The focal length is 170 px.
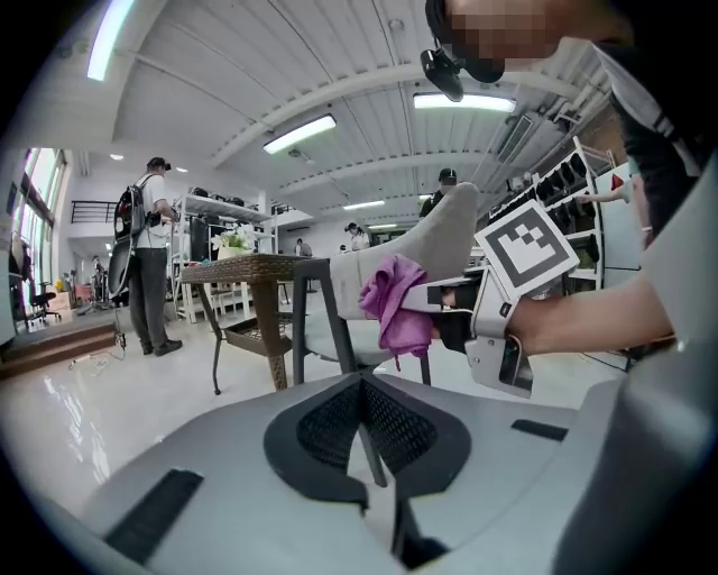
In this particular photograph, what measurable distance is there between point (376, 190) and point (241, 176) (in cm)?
350.9

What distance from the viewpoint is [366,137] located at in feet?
7.789

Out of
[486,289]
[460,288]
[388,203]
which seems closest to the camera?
[486,289]

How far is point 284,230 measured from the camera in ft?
17.906

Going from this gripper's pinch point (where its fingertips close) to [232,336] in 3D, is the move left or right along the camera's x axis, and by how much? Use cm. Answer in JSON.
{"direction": "left", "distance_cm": 58.3}

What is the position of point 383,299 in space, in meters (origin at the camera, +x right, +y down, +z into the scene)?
(0.033, 0.014, 0.224)

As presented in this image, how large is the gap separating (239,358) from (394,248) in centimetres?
140.5

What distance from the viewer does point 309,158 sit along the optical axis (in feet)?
8.445

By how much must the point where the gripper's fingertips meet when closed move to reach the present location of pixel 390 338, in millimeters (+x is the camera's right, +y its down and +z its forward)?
(35, 14, 111)

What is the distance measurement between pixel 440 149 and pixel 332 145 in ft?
6.786

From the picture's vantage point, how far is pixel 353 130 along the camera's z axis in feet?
7.217

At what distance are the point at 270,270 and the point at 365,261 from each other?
10.95 inches

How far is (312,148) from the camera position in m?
2.587

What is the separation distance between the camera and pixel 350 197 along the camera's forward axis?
15.965 feet

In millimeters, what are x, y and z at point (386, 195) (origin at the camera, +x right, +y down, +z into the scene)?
(864, -2897, 4860)

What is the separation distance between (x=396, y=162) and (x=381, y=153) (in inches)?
14.30

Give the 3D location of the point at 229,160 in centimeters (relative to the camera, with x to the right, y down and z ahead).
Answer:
(-256.0, -254.9, 236.6)

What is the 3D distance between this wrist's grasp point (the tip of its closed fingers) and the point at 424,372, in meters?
0.705

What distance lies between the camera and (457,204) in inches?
10.32

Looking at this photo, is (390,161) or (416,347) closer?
(416,347)

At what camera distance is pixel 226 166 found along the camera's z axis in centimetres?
250.5

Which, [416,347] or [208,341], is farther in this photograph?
[208,341]

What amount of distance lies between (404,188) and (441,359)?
4.756 metres

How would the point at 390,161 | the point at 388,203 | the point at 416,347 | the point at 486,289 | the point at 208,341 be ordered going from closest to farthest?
the point at 486,289, the point at 416,347, the point at 208,341, the point at 390,161, the point at 388,203

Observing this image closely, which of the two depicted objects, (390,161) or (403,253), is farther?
(390,161)

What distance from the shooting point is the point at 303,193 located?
4370 millimetres

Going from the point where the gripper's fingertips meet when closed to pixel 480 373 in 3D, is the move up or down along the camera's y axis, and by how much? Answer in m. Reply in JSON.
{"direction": "down", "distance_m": 0.027}
